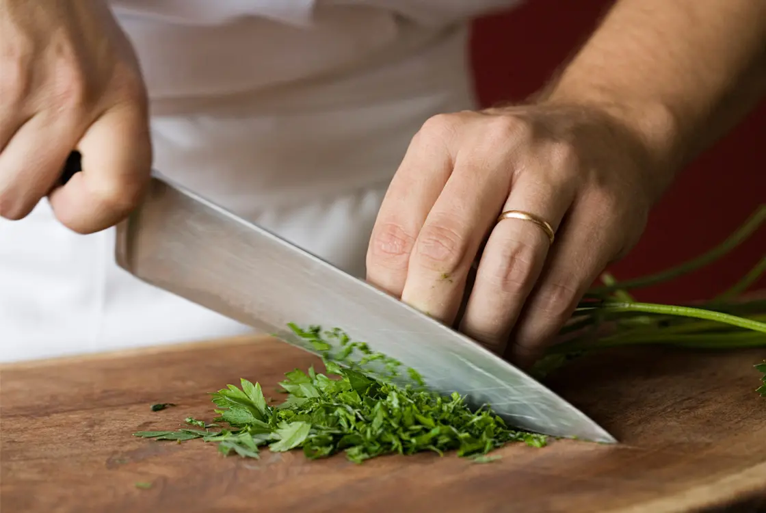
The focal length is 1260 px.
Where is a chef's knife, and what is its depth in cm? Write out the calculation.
Pixel: (326, 300)
Endpoints: (127, 219), (613, 438)
Apparent size = √((613 - 127)² + (438 - 219)²) = 533 px
Real size ≈ 21.0 cm
Depth = focal length × real size / apparent size = 1260 × 21.0 / 533 = 49.6 cm
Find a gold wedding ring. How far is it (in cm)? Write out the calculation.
Pixel: (529, 218)
Endpoints: (503, 212), (555, 233)
Apparent size = √((555 - 503)² + (233 - 212)²) = 56 px
Real size ≈ 2.1 cm
Depth = focal length × real size / apparent size = 1260 × 2.1 / 56 = 47.2 cm
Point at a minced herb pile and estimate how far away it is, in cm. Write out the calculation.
Pixel: (349, 414)
Endpoints: (140, 431), (544, 438)
Apparent size = √((544 - 140)² + (438 - 431)²) = 404 px
Real size ≈ 14.6 cm
Depth = focal length × real size / apparent size = 1260 × 14.6 / 404 = 45.5 cm
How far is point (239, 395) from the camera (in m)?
0.46
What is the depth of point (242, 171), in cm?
63.5
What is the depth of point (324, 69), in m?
0.62
